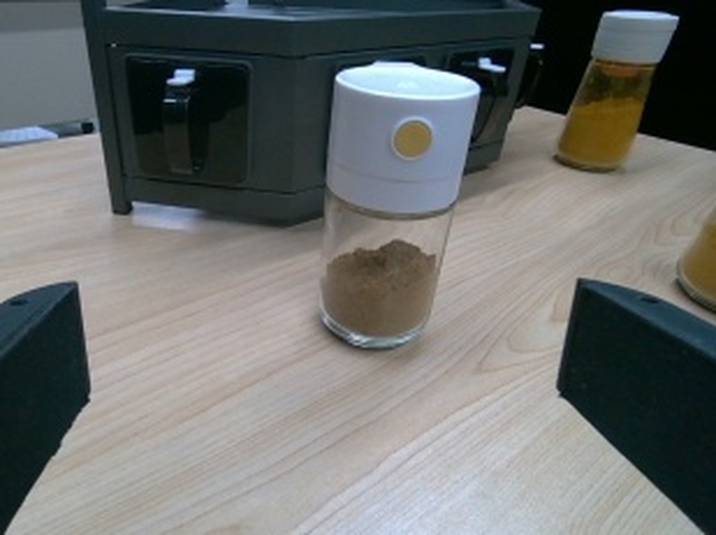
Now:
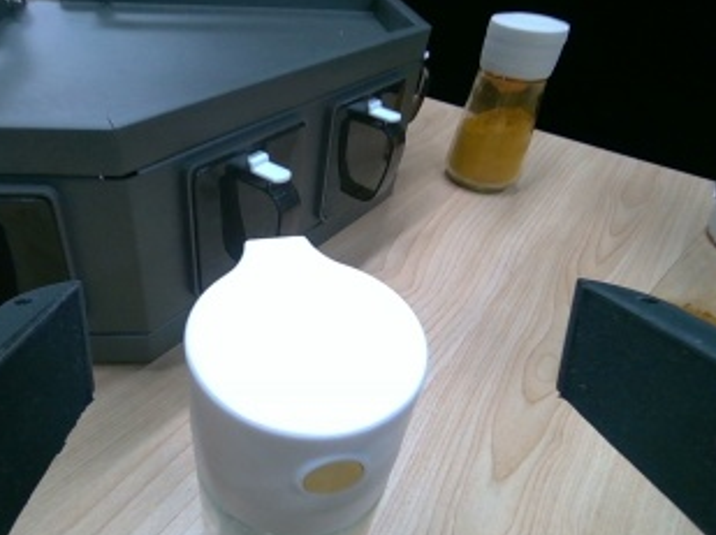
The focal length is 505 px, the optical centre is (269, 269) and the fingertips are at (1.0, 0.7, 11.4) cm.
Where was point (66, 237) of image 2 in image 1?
[251, 101]
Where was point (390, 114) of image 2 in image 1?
[496, 67]
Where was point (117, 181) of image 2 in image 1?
[289, 60]
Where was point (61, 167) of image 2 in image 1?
[256, 48]
